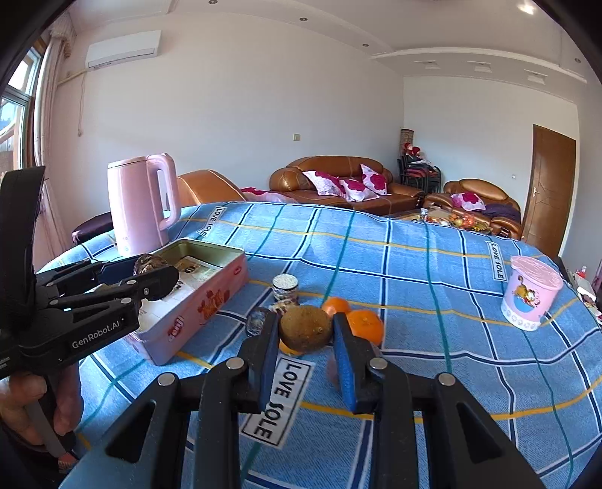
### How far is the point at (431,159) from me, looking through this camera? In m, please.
3.49 m

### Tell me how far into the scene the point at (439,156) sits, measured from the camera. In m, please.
3.35 m

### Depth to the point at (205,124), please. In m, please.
1.94 m

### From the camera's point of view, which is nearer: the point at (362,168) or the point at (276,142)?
the point at (276,142)

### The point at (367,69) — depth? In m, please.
2.75 m

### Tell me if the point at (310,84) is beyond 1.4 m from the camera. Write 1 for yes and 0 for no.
1

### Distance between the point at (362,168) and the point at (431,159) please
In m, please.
1.71 m

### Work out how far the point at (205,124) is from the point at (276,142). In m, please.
0.88 m

